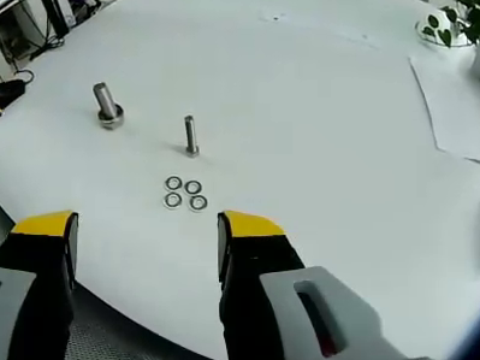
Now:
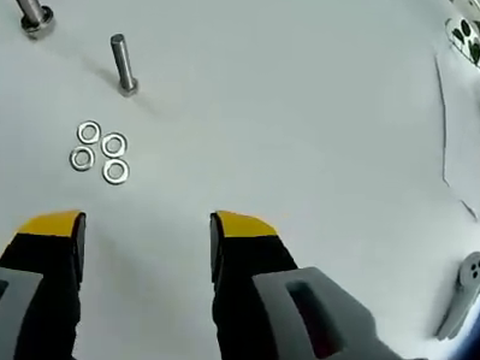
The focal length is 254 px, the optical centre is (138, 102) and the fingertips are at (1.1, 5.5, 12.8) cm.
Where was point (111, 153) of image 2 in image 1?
[192, 193]
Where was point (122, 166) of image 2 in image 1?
[201, 200]
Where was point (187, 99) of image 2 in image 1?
[234, 151]
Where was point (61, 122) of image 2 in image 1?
[149, 180]
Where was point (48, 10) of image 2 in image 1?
[119, 107]
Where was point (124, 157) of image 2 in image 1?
[202, 194]
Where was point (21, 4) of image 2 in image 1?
[100, 103]
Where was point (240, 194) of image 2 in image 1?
[292, 205]
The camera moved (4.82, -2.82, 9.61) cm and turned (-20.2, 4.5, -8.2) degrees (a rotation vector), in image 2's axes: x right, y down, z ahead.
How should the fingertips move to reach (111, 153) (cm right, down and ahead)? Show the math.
Match in image 1: (192, 193)
Lens distortion: too large to triangulate
Depth ≈ 18.3 cm
Right of the camera = (x − centre x) × depth / focal length = (111 − 138) × 18.3 / 254 = -1.9 cm
Down from the camera = (y − centre y) × depth / focal length = (153 − 102) × 18.3 / 254 = 3.7 cm
From the fingertips = (right, down, depth) − fingertips = (-1.9, 3.7, 18.3) − (1.1, 5.5, 12.8) = (-3.0, -1.8, 5.5) cm
Would the fingertips close on that exact spot? no
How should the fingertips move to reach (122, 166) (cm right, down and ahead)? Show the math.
Match in image 1: (201, 200)
Lens distortion: too large to triangulate
Depth ≈ 17.8 cm
Right of the camera = (x − centre x) × depth / focal length = (122 − 138) × 17.8 / 254 = -1.1 cm
Down from the camera = (y − centre y) × depth / focal length = (166 − 102) × 17.8 / 254 = 4.5 cm
From the fingertips = (right, down, depth) − fingertips = (-1.1, 4.5, 17.8) − (1.1, 5.5, 12.8) = (-2.2, -1.0, 5.0) cm
Would the fingertips close on that exact spot? no
